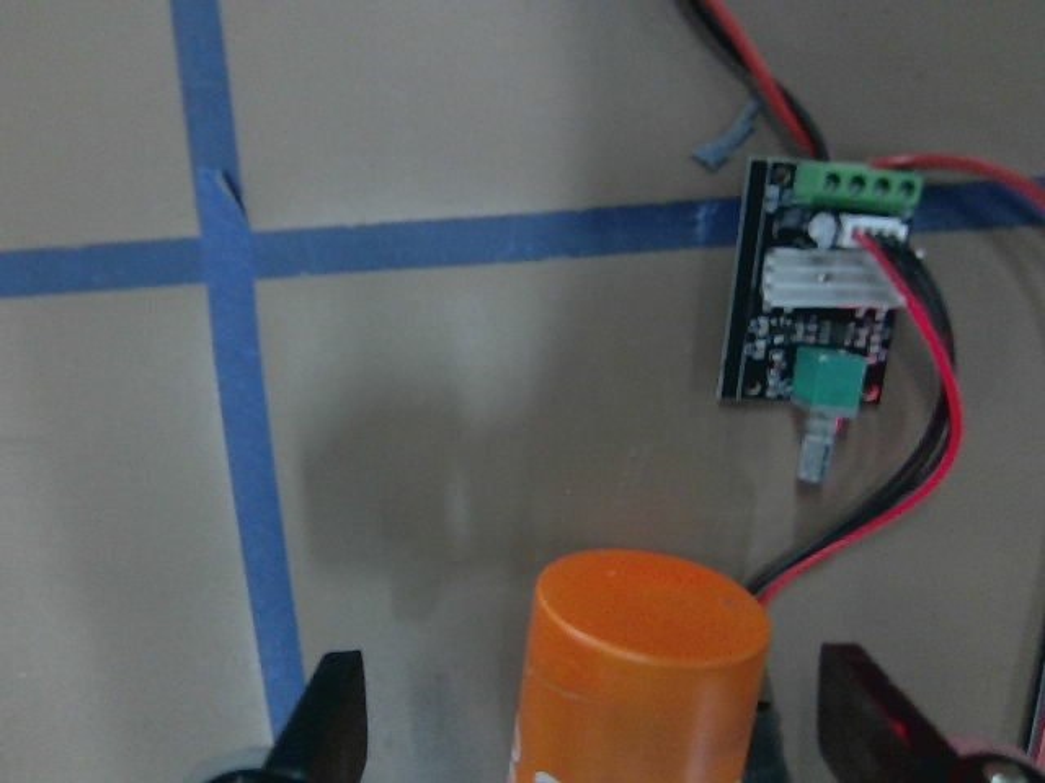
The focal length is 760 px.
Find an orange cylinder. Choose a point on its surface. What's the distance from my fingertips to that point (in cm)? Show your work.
Where the fingertips would meet: at (585, 665), depth ≈ 16.0 cm
Orange cylinder: at (647, 648), depth ≈ 13.3 cm
Ahead = object depth − fingertip depth = 13.3 − 16.0 = -2.7 cm
Right of the fingertips ≈ 0.9 cm
Down from the fingertips ≈ -1.3 cm
Distance = √(ahead² + right² + down²) = √((-2.7)² + 0.9² + (-1.3)²) = 3.1 cm
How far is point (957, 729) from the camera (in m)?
0.184
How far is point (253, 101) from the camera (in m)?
0.152
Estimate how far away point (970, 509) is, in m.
0.172
